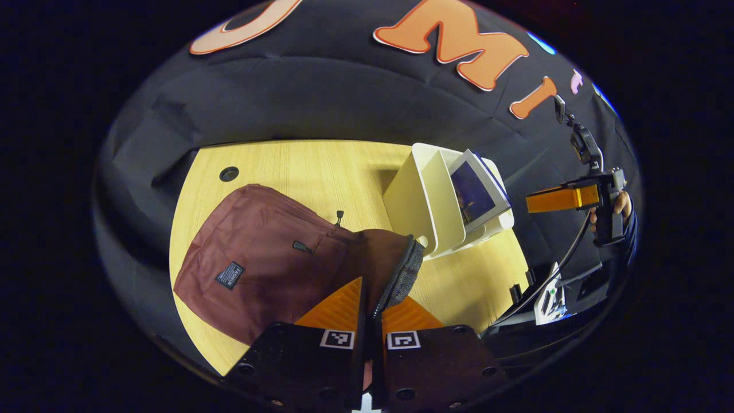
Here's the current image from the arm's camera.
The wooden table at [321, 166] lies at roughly 47.7cm from the camera.
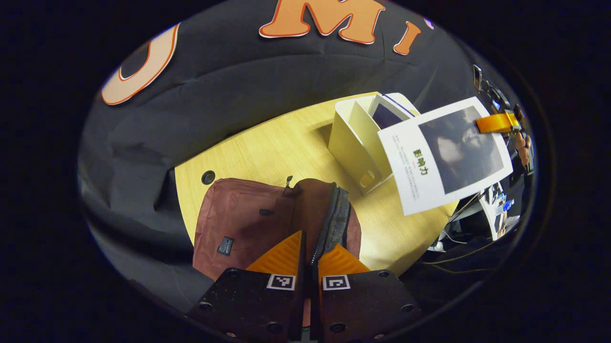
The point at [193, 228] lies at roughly 33.9cm from the camera.
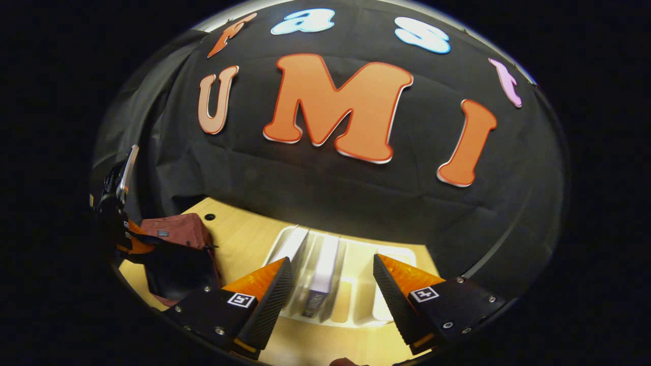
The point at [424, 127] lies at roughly 35.5cm from the camera.
